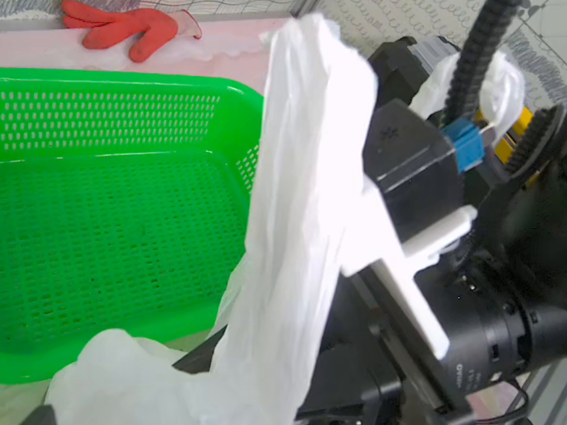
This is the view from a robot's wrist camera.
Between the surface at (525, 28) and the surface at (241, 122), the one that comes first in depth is the surface at (241, 122).
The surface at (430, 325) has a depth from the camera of 16.9 centimetres.
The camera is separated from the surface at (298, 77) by 10.6 centimetres.
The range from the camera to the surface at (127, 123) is 48.2 centimetres.
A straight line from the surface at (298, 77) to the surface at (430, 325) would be 10.4 centimetres long.
